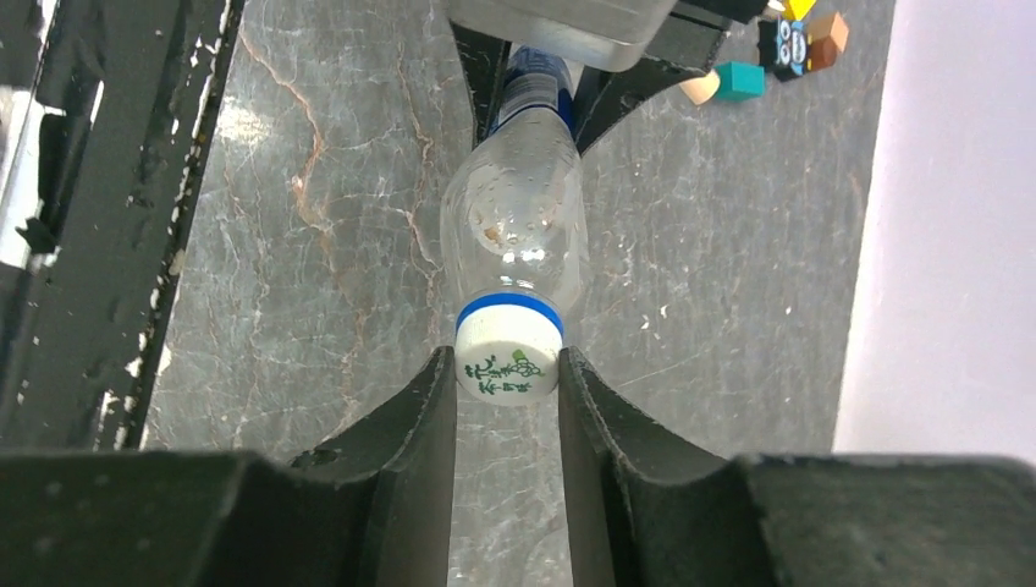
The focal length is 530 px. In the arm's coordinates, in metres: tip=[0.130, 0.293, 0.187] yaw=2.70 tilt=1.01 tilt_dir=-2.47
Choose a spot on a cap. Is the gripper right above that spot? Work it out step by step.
Cap: at (508, 324)
Spot straight below the gripper: (509, 354)
Error right in the image ≈ -0.008 m
Error up in the image ≈ 0.010 m
Image right, in the arm's axes = (cos(yaw), sin(yaw)) = (cos(2.70), sin(2.70)) = (-0.904, 0.427)
Image up, in the arm's axes = (-sin(yaw), cos(yaw)) = (-0.427, -0.904)
Move = error right × image right + error up × image up = -0.008 × (-0.904, 0.427) + 0.010 × (-0.427, -0.904) = (0.003, -0.012) m
Goal = tip + move = (0.130, 0.293) + (0.003, -0.012) = (0.133, 0.281) m
Length of the move = √(0.003² + (-0.012)²) = 0.012 m
Lined up (within 0.02 m)? 0.012 < 0.02, so yes
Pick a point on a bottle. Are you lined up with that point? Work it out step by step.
Bottle: at (512, 217)
Spot straight below the gripper: (509, 354)
Error right in the image ≈ 0.008 m
Error up in the image ≈ 0.040 m
Image right, in the arm's axes = (cos(yaw), sin(yaw)) = (cos(2.70), sin(2.70)) = (-0.904, 0.427)
Image up, in the arm's axes = (-sin(yaw), cos(yaw)) = (-0.427, -0.904)
Move = error right × image right + error up × image up = 0.008 × (-0.904, 0.427) + 0.040 × (-0.427, -0.904) = (-0.024, -0.033) m
Goal = tip + move = (0.130, 0.293) + (-0.024, -0.033) = (0.106, 0.260) m
Length of the move = √((-0.024)² + (-0.033)²) = 0.041 m
Lined up (within 0.02 m)? 0.041 ≥ 0.02, so no
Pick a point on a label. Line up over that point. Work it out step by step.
Label: at (538, 84)
Spot straight below the gripper: (509, 354)
Error right in the image ≈ 0.043 m
Error up in the image ≈ 0.098 m
Image right, in the arm's axes = (cos(yaw), sin(yaw)) = (cos(2.70), sin(2.70)) = (-0.904, 0.427)
Image up, in the arm's axes = (-sin(yaw), cos(yaw)) = (-0.427, -0.904)
Move = error right × image right + error up × image up = 0.043 × (-0.904, 0.427) + 0.098 × (-0.427, -0.904) = (-0.081, -0.070) m
Goal = tip + move = (0.130, 0.293) + (-0.081, -0.070) = (0.049, 0.223) m
Length of the move = √((-0.081)² + (-0.070)²) = 0.107 m
Already lined up (within 0.02 m)? 0.107 ≥ 0.02, so no
